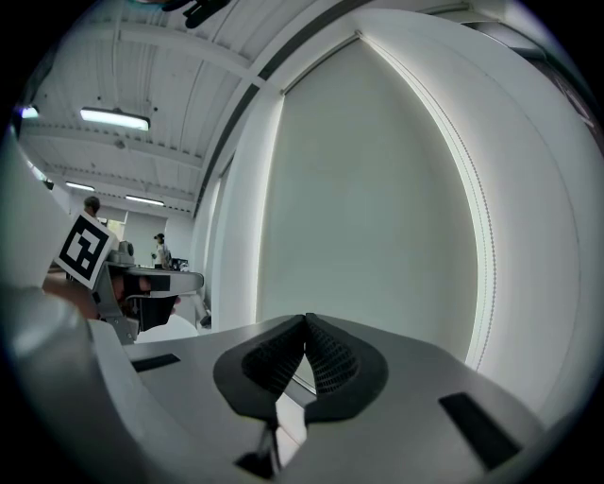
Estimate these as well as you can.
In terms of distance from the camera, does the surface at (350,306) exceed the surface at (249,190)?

no

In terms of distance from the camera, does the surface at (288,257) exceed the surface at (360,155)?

yes

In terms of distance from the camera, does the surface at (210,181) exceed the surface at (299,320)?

yes

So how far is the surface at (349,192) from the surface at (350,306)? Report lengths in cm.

29.7

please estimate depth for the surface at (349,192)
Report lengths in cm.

36.8

